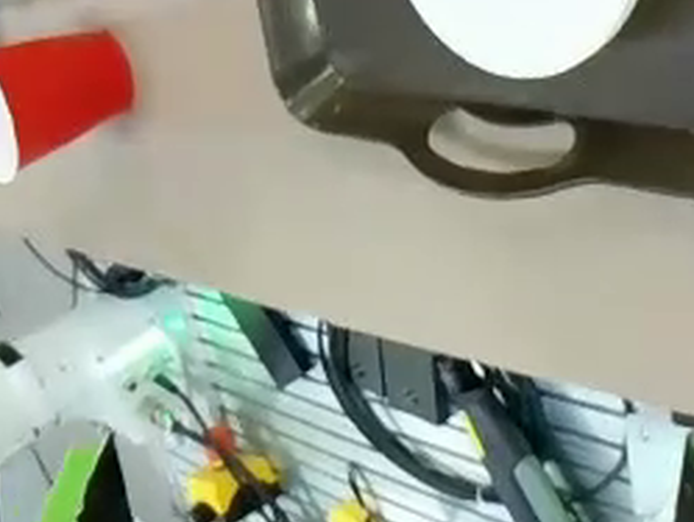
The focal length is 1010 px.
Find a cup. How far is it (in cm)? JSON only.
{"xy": [32, 96], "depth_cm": 65.5}
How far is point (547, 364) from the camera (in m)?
0.510
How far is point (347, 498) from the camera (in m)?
1.021
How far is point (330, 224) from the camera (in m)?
0.603
